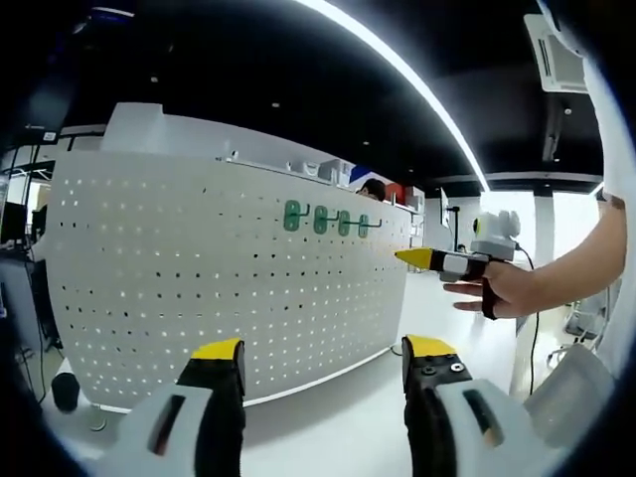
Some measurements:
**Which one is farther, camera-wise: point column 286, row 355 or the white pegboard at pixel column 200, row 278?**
Point column 286, row 355 is deeper.

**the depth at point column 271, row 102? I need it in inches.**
Approximately 85.7 in.

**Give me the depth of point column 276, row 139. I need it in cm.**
About 284.4 cm.

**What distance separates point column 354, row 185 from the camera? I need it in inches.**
That's 156.3 in.

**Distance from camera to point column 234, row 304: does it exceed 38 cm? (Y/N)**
N

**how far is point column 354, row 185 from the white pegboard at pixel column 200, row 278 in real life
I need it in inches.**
157.6 in or so.

